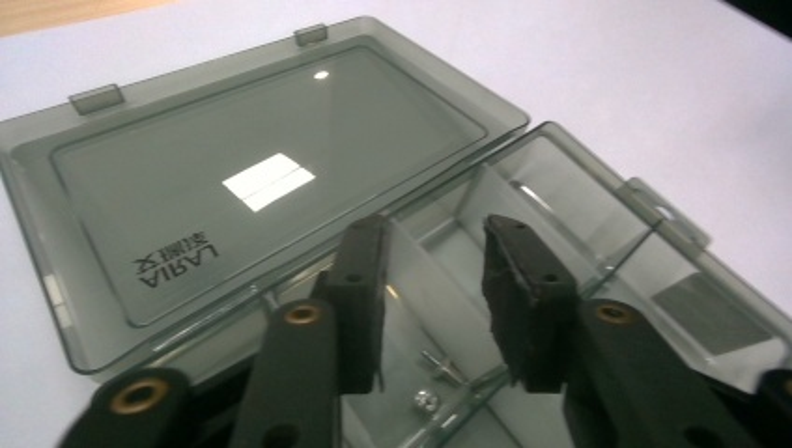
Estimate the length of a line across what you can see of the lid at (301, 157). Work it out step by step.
Physical size: about 21.4 cm
Edge pixels: (31, 255), (487, 91)
Size in the image = sqrt((487 - 31)^2 + (255 - 91)^2) = 485 px
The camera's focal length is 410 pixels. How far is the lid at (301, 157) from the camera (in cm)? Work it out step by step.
Distance = focal length * physical size / size in the image = 410 * 21.4 / 485 = 18.1 cm
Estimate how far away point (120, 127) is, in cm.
18.7
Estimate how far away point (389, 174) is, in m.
0.203
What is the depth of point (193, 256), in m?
0.160
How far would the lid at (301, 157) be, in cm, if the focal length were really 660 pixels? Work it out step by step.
Distance = focal length * physical size / size in the image = 660 * 21.4 / 485 = 29.1 cm
